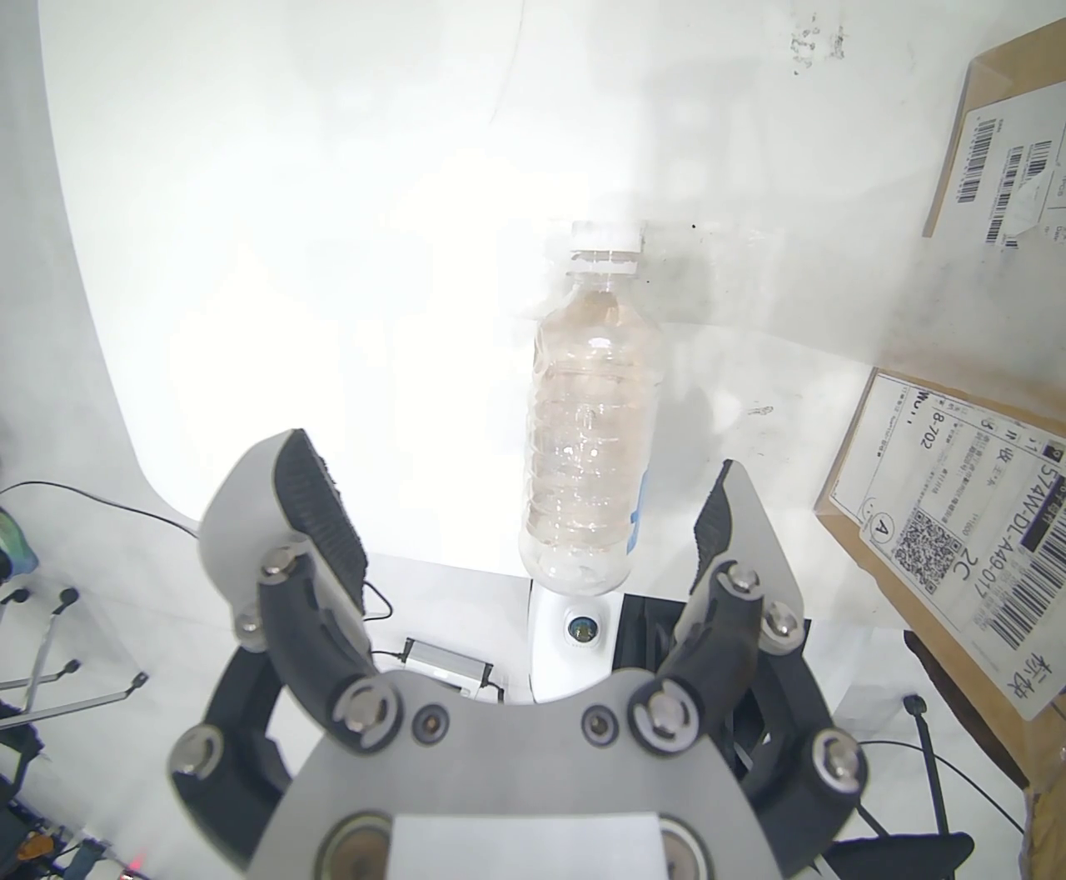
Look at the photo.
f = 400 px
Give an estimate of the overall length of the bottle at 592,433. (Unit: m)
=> 0.172 meters
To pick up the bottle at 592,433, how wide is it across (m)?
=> 0.061 meters
